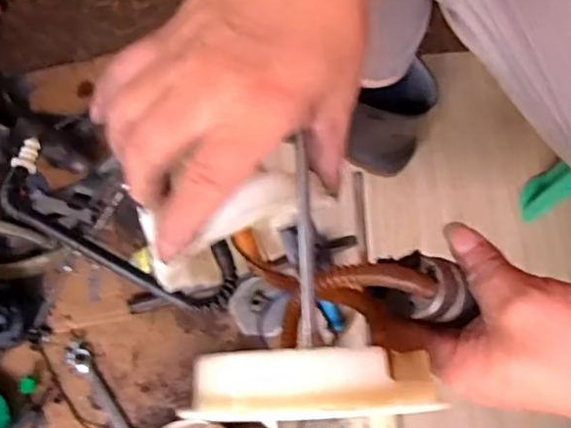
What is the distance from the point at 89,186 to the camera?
0.760 meters

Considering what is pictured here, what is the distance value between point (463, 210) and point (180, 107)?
563mm

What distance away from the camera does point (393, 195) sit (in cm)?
76.1

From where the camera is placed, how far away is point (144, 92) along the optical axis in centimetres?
27.1

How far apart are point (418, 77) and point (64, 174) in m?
0.442

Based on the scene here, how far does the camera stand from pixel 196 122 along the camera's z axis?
265mm

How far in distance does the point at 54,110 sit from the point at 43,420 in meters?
0.398

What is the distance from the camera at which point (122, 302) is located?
71.8cm

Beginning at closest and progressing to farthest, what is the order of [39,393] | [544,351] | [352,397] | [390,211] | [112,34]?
1. [352,397]
2. [544,351]
3. [39,393]
4. [390,211]
5. [112,34]

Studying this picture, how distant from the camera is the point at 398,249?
74.9 centimetres

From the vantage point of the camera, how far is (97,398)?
67.5cm

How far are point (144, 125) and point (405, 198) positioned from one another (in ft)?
1.756

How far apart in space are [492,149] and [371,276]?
1.779 ft

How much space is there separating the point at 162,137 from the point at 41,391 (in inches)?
20.44

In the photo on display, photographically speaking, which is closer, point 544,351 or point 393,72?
point 544,351

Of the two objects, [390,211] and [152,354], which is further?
[390,211]

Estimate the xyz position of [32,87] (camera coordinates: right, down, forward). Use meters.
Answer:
(-0.341, -0.170, 0.833)

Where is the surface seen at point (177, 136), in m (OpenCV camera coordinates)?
(-0.047, -0.033, 0.268)

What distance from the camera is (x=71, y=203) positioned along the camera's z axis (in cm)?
74.1

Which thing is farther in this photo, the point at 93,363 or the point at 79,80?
the point at 79,80

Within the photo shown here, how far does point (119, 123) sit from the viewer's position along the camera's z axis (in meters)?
0.274

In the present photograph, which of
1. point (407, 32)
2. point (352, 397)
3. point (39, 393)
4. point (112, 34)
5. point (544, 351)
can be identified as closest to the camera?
point (352, 397)

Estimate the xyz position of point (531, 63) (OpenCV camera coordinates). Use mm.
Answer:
(146, -90, 368)
